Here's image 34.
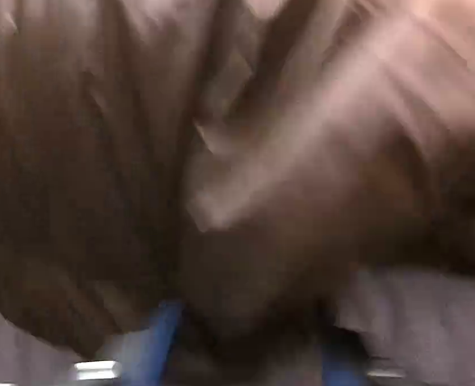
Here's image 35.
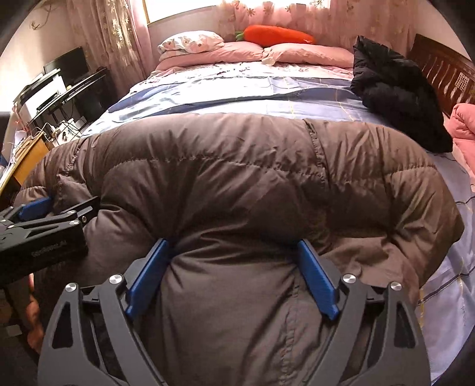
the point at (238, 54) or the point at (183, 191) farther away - The point at (238, 54)
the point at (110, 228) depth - 111 millimeters
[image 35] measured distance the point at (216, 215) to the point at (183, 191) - 31 millimeters
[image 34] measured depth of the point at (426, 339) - 148 millimeters
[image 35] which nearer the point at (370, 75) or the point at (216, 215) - The point at (216, 215)
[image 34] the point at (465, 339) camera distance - 141 millimeters
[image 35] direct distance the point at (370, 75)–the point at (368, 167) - 435 millimeters
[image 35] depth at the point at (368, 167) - 124 millimeters
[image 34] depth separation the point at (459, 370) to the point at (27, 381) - 68 millimeters
